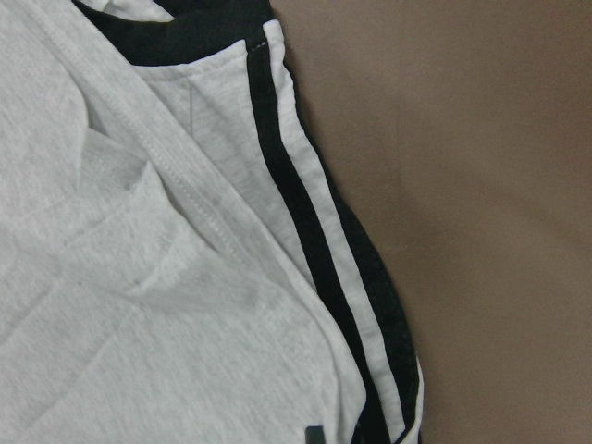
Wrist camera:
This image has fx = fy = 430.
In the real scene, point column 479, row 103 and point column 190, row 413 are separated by 0.189 metres, point to point.
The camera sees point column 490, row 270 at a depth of 0.177 metres.
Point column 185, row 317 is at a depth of 0.202 metres.
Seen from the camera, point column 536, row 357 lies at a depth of 0.176 metres.
